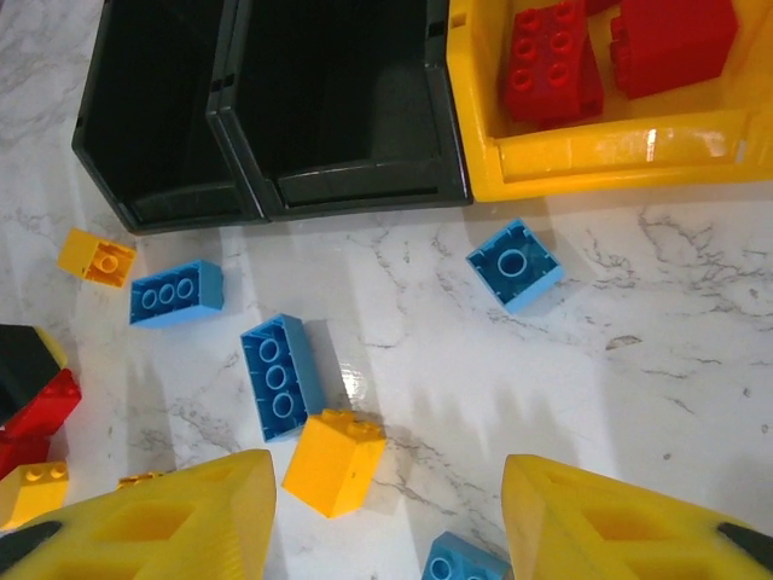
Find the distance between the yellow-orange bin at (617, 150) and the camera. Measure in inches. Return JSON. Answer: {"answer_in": 7.6}
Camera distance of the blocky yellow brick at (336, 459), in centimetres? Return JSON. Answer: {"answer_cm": 22.4}
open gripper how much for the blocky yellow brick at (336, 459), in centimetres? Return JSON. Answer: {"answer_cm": 4.3}
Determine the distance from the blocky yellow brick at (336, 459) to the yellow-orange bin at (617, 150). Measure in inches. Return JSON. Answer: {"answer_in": 7.2}
